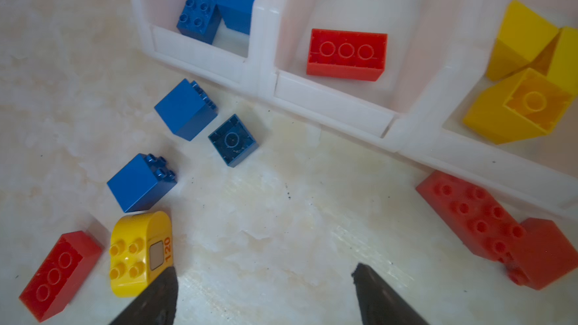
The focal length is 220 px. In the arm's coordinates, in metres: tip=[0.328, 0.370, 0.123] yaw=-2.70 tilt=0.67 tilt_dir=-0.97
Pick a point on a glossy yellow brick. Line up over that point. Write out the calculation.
Glossy yellow brick: pixel (517, 111)
Where the gripper would land: (279, 241)
Error right in the image ≈ 0.171 m
Error up in the image ≈ 0.094 m
Image right, in the arm's axes = (cos(yaw), sin(yaw)) = (cos(-2.70), sin(-2.70)) = (-0.904, -0.427)
Image up, in the arm's axes = (-sin(yaw), cos(yaw)) = (0.427, -0.904)
Move = error right × image right + error up × image up = 0.171 × (-0.904, -0.427) + 0.094 × (0.427, -0.904) = (-0.114, -0.158) m
New position = tip + move = (0.328, 0.370) + (-0.114, -0.158) = (0.214, 0.212) m
Length of the move = √((-0.114)² + (-0.158)²) = 0.195 m
Lined up before moving (within 0.02 m)? 0.195 ≥ 0.02, so no
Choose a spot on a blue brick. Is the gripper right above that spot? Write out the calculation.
Blue brick: pixel (143, 181)
Where the gripper would land: (279, 241)
Error right in the image ≈ -0.116 m
Error up in the image ≈ 0.048 m
Image right, in the arm's axes = (cos(yaw), sin(yaw)) = (cos(-2.70), sin(-2.70)) = (-0.904, -0.427)
Image up, in the arm's axes = (-sin(yaw), cos(yaw)) = (0.427, -0.904)
Move = error right × image right + error up × image up = -0.116 × (-0.904, -0.427) + 0.048 × (0.427, -0.904) = (0.125, 0.006) m
New position = tip + move = (0.328, 0.370) + (0.125, 0.006) = (0.453, 0.376) m
Length of the move = √(0.125² + 0.006²) = 0.125 m
Lined up (within 0.02 m)? 0.125 ≥ 0.02, so no
